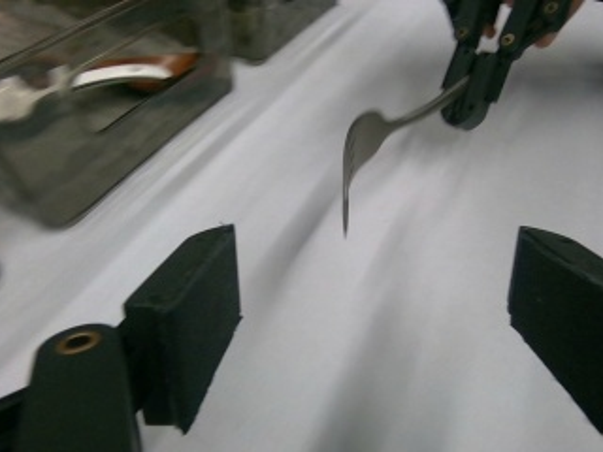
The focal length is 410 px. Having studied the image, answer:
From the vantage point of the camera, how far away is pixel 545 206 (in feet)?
0.693

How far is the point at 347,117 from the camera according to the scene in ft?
0.857

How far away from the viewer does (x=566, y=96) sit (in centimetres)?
28.4

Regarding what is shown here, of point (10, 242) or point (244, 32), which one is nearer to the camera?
point (10, 242)

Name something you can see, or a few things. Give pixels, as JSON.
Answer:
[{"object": "fork", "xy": [364, 142]}]

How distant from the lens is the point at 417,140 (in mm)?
247

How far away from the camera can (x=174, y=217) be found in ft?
0.670

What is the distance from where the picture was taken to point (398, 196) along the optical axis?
215 millimetres

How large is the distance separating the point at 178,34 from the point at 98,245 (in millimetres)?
116

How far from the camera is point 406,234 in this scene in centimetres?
19.8

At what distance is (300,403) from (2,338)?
0.382 ft

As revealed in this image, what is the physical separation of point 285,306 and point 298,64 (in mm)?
202

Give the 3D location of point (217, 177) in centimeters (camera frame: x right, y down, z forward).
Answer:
(-4.4, -2.6, 22.3)

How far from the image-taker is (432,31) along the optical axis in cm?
34.9

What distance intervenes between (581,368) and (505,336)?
100mm

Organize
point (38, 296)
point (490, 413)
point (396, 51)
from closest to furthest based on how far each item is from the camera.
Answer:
point (490, 413), point (38, 296), point (396, 51)

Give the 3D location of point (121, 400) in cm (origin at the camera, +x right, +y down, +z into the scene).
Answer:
(-2.3, 2.2, 5.4)

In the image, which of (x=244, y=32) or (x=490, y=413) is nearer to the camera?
(x=490, y=413)
